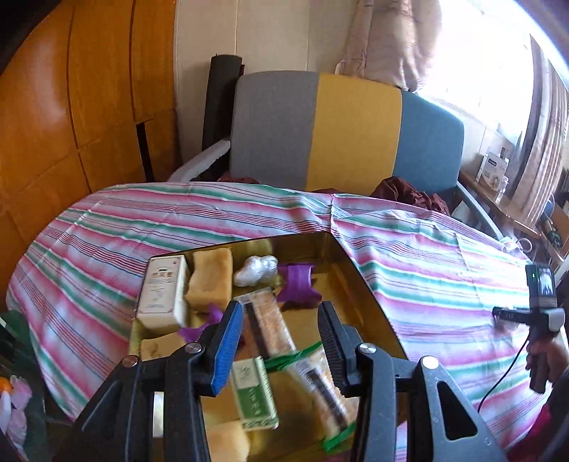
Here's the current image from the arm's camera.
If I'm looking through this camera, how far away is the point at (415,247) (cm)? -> 39
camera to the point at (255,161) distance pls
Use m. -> 0.95
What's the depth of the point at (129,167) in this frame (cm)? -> 85
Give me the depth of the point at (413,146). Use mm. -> 754
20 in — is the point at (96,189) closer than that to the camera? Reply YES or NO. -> NO
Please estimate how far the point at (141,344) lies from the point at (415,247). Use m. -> 0.49
